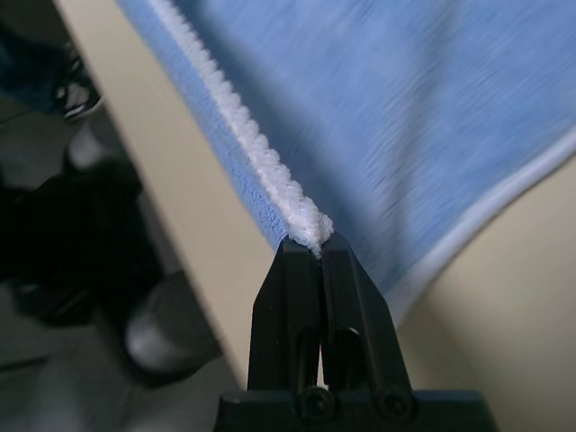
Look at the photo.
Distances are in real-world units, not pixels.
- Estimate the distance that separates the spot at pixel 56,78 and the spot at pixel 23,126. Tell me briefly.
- ~0.3 m
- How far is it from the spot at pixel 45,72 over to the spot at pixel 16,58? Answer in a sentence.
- I'd say 0.1 m.
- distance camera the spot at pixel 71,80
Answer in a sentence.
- The depth is 1.3 m.
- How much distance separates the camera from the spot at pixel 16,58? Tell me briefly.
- Maybe 1.2 m.
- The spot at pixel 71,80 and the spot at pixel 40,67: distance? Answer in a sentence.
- They're about 0.1 m apart.
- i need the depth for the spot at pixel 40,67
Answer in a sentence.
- It's 1.3 m away.
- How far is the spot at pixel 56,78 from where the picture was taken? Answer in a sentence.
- I'd say 1.3 m.
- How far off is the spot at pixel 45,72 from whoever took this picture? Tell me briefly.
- 1.3 m, roughly.
